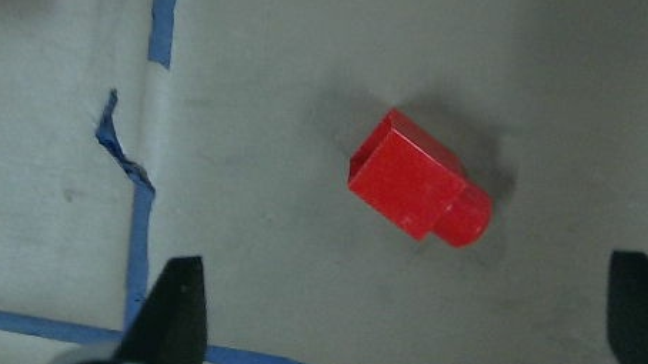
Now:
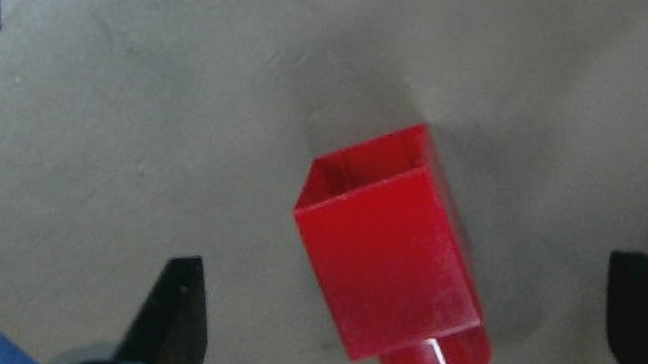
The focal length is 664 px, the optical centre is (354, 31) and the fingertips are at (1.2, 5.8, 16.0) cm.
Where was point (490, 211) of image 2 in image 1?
[455, 130]
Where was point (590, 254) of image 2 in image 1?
[517, 119]
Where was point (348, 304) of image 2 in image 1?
[399, 214]
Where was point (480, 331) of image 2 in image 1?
[474, 190]
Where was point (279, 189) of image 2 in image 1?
[340, 183]
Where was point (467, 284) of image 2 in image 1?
[447, 171]
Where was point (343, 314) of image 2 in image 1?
[399, 221]
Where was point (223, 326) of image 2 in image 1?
[360, 273]
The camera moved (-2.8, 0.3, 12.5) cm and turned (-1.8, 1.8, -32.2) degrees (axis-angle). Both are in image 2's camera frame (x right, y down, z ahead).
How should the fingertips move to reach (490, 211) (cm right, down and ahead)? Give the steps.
In image 1: (455, 130)
Lens distortion: small
Without the rotation = (455, 130) rotated by (1.8, -1.8, 32.2) degrees = (372, 142)
Disparity in x = 372 − 490 = -118 px
Pixels from centre = 372 − 354 = 18 px
Depth = (focal length × move right − pixels from centre × move ahead) / disparity = (664 × (-2.8) − 18 × 12.5) / (-118) = (-1859.2 − 225) / (-118) = -2084.2 / (-118) = 17.7 cm
Right of the camera = (x − centre x) × depth / focal length = (490 − 354) × 17.7 / 664 = 3.6 cm
Down from the camera = (y − centre y) × depth / focal length = (211 − 31) × 17.7 / 664 = 4.8 cm
From the fingertips = (right, down, depth) − fingertips = (3.6, 4.8, 17.7) − (1.2, 5.8, 16.0) = (2.4, -1.0, 1.7) cm
Between the fingers? no
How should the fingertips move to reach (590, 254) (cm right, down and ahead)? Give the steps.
In image 1: (517, 119)
Lens distortion: small
Without the rotation = (517, 119) rotated by (1.8, -1.8, 32.2) degrees = (430, 165)
Disparity in x = 430 − 590 = -160 px
Pixels from centre = 430 − 354 = 76 px
Depth = (focal length × move right − pixels from centre × move ahead) / disparity = (664 × (-2.8) − 76 × 12.5) / (-160) = (-1859.2 − 950) / (-160) = -2809.2 / (-160) = 17.6 cm
Right of the camera = (x − centre x) × depth / focal length = (590 − 354) × 17.6 / 664 = 6.3 cm
Down from the camera = (y − centre y) × depth / focal length = (254 − 31) × 17.6 / 664 = 5.9 cm
From the fingertips = (right, down, depth) − fingertips = (6.3, 5.9, 17.6) − (1.2, 5.8, 16.0) = (5.1, 0.1, 1.6) cm
Between the fingers? no
